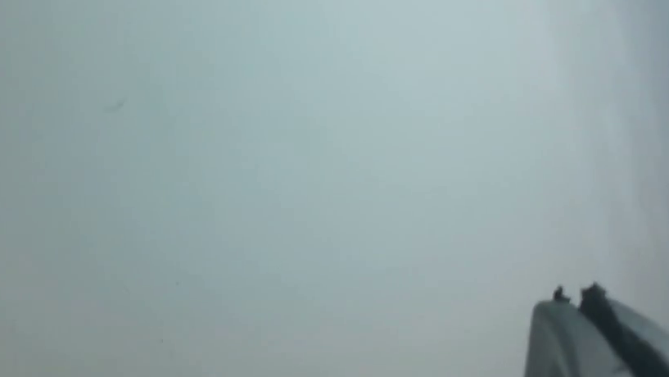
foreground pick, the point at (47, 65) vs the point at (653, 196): The point at (47, 65).
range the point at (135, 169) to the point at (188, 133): 4.9 cm.
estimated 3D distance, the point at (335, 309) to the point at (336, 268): 3.4 cm.
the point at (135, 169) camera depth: 56.7 cm.
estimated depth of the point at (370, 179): 59.7 cm.
